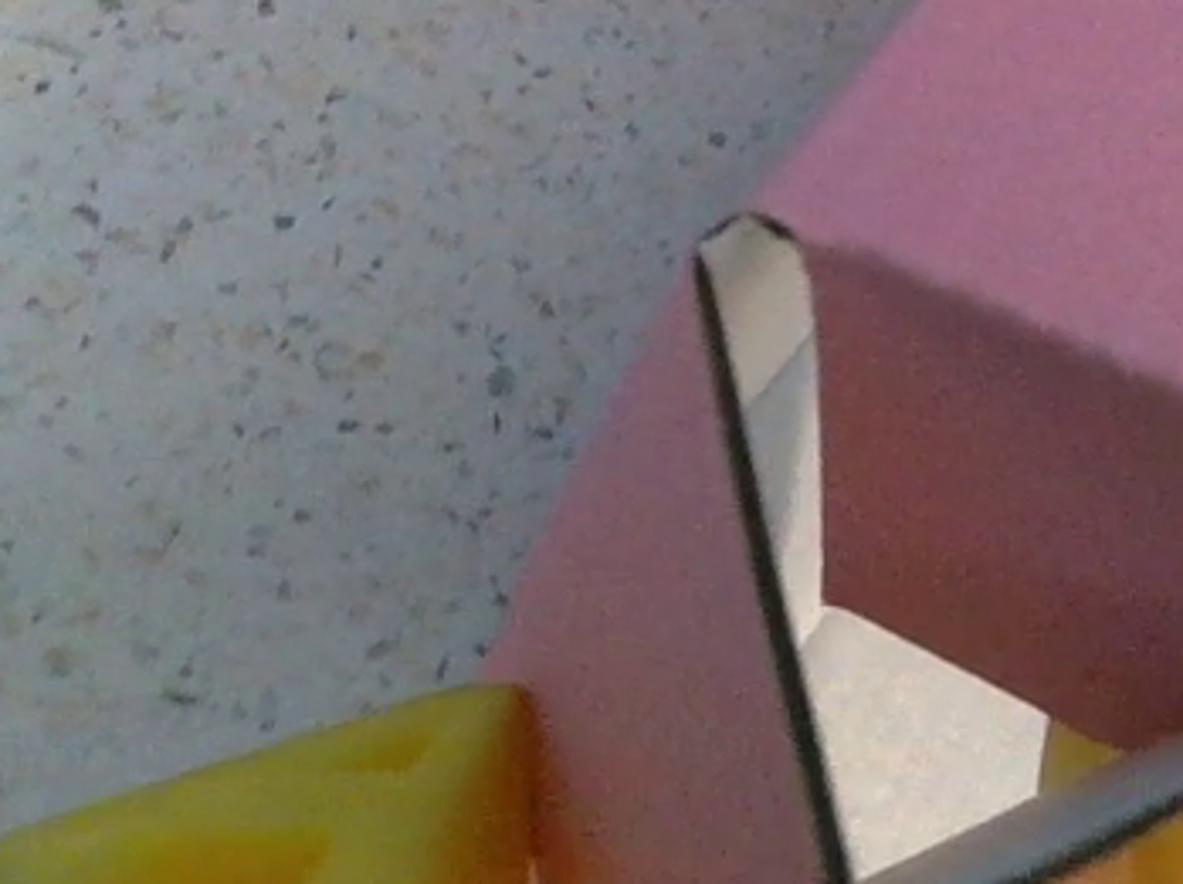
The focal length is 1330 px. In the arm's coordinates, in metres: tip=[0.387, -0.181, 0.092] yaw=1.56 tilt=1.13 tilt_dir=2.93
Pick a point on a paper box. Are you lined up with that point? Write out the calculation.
Paper box: at (1110, 232)
Where the gripper would land if it went straight down: (787, 763)
Offset right in the picture ≈ -0.006 m (as if seen from straight overhead; perspective puts the point's pixel right of the landing spot)
Offset up in the picture ≈ 0.008 m
Picture right, in the arm's axes = (cos(yaw), sin(yaw)) = (cos(1.56), sin(1.56)) = (0.011, 1.000)
Picture up, in the arm's axes = (-sin(yaw), cos(yaw)) = (-1.000, 0.011)
Move = offset right · picture right + offset up · picture up = -0.006 · (0.011, 1.000) + 0.008 · (-1.000, 0.011) = (-0.008, -0.006) m
Target = tip + move = (0.387, -0.181) + (-0.008, -0.006) = (0.379, -0.187) m
Distance to move = √((-0.008)² + (-0.006)²) = 0.010 m
Lined up (within 0.02 m)? 0.010 < 0.02, so yes
